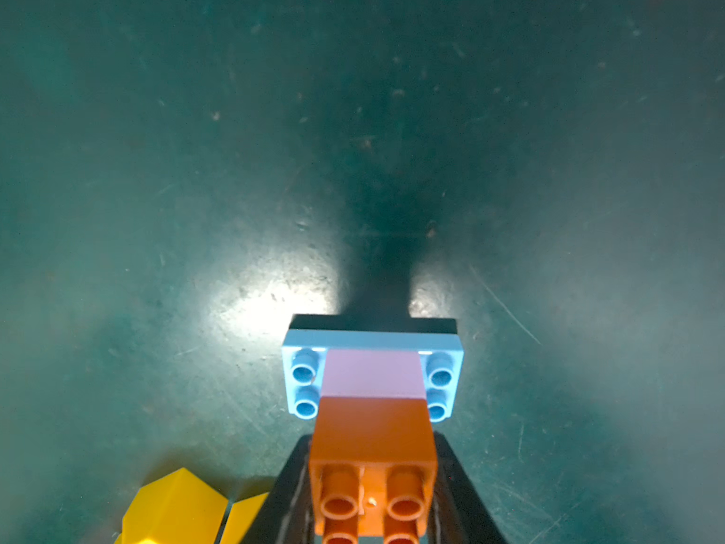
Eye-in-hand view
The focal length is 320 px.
The small orange lego brick seen at column 373, row 457 width? Report lengths in inches. Format: JSON
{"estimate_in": 1.2}
For the light blue long lego brick seen at column 307, row 343 and the small orange lego brick seen at column 373, row 457, whose distance to the camera is larger? Format: JSON
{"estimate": "light blue long lego brick"}
